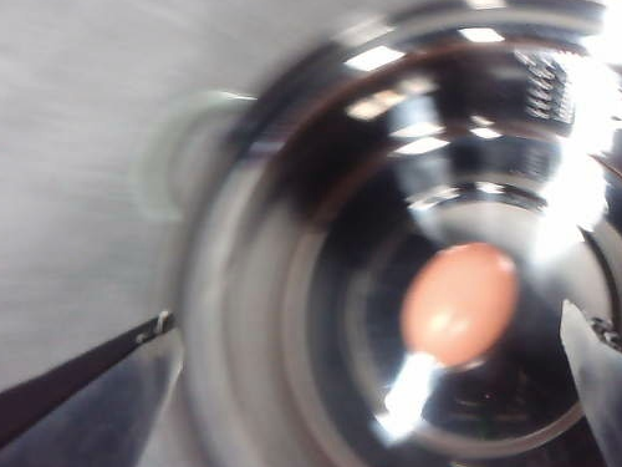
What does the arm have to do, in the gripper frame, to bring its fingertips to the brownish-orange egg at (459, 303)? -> 35 mm right, 45 mm down, 91 mm forward.
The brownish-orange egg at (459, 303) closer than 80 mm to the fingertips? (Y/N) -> N.
